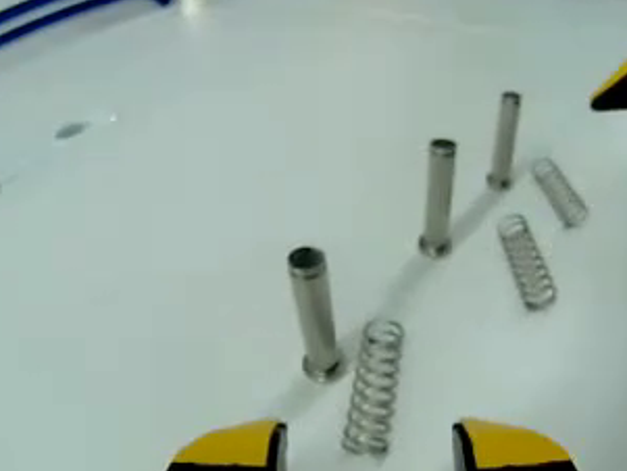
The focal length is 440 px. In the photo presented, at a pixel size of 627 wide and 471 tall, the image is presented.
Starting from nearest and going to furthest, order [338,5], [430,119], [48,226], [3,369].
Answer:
[3,369] < [48,226] < [430,119] < [338,5]

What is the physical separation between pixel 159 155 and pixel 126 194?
0.171 ft

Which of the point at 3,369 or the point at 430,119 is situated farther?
the point at 430,119

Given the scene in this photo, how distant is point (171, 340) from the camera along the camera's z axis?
18.4 centimetres

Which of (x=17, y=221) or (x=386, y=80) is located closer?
(x=17, y=221)

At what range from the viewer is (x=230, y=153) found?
1.011ft

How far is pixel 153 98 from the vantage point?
0.42 m

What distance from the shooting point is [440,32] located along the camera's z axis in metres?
0.53

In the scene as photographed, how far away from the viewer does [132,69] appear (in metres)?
0.52

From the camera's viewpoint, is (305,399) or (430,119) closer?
(305,399)

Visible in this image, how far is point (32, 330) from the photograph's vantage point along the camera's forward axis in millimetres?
192

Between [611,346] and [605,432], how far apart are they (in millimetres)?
42

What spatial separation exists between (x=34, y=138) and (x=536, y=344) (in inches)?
18.43

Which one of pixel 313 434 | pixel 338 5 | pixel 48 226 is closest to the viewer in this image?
pixel 313 434

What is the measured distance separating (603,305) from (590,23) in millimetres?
699

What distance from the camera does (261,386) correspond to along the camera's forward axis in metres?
0.16

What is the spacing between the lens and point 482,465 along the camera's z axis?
81 millimetres

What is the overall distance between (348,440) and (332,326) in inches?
1.57

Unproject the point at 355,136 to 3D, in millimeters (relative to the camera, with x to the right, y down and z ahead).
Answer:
(29, -71, 310)

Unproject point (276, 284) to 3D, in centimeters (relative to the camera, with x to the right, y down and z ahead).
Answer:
(-1.8, 2.3, 20.5)

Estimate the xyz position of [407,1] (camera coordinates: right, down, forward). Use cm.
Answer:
(16.6, -43.5, 72.5)

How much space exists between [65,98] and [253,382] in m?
0.47

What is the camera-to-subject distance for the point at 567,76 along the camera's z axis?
1.272ft
